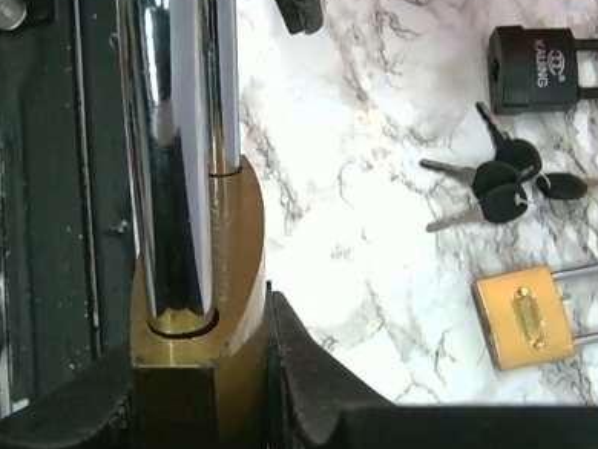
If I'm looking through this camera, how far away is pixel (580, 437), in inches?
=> Around 1.4 in
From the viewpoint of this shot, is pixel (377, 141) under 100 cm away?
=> Yep
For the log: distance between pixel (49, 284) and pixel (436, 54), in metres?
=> Around 0.317 m
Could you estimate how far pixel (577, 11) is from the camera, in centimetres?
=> Around 42.8 cm
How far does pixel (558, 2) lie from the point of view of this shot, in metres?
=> Around 0.430 m
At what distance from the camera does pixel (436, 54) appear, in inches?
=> Around 16.9 in
